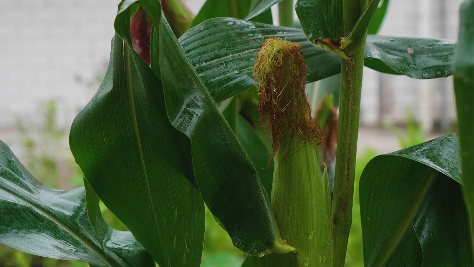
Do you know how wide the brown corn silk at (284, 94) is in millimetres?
43 mm
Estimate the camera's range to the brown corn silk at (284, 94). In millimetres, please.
479 mm
